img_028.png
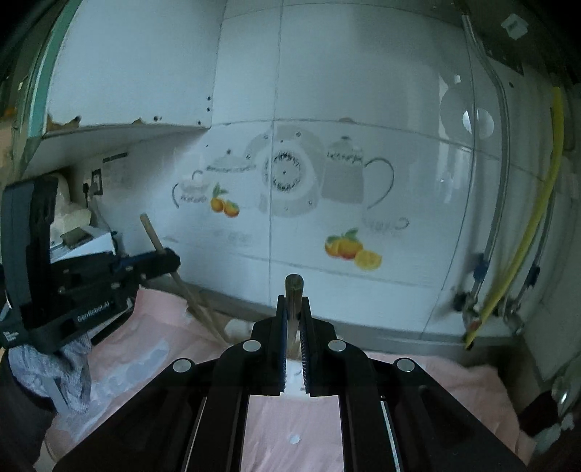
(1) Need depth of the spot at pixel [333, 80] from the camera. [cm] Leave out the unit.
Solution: 27.0
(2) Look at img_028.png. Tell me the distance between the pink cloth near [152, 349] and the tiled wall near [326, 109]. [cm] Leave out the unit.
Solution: 62.2
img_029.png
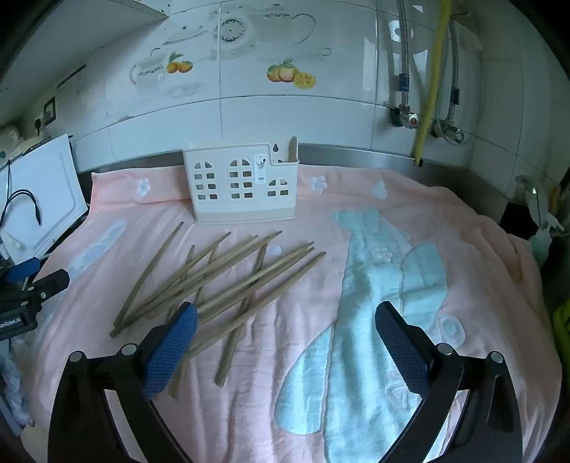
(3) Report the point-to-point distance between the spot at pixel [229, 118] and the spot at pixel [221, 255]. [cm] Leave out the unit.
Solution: 30.1
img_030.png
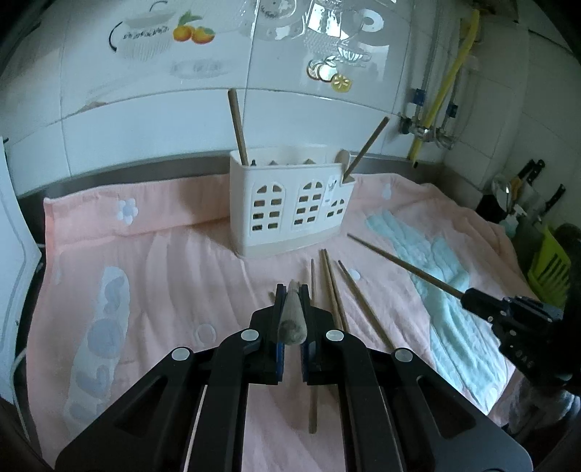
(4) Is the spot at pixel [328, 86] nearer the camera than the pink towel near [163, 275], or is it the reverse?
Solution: pink towel near [163, 275]
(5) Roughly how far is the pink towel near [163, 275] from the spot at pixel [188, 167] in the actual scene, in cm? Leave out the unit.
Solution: 17.3
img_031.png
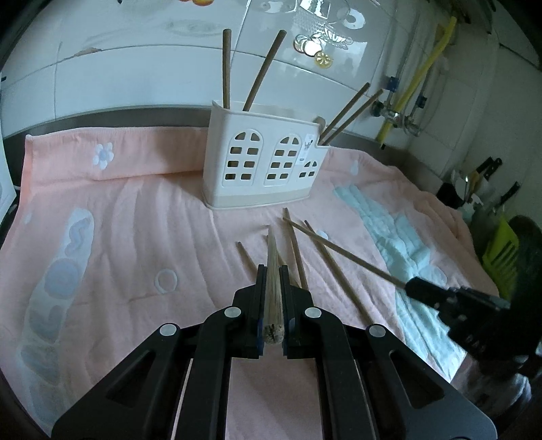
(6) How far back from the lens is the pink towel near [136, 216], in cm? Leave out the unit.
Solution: 23.4
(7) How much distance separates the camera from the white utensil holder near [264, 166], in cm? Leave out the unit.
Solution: 28.0
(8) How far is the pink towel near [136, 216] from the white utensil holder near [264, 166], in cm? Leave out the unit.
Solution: 19.0
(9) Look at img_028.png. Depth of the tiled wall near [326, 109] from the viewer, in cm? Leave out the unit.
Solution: 29.2
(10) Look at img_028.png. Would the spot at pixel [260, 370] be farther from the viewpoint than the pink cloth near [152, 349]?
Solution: no
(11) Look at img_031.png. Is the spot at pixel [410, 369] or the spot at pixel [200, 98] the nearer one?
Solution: spot at pixel [410, 369]
